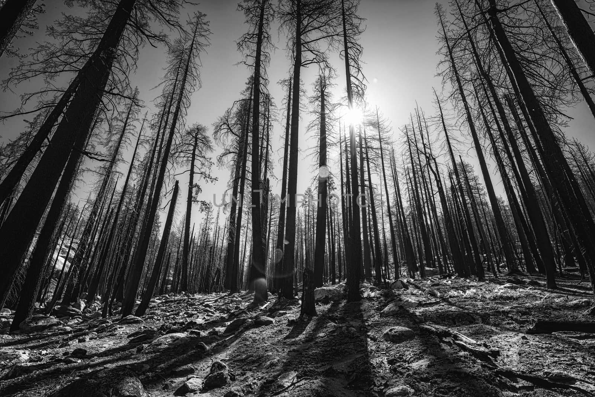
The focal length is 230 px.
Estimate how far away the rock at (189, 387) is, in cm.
275.0
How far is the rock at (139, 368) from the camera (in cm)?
329.5
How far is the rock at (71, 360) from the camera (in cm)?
371.9
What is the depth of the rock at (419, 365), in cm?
272.3
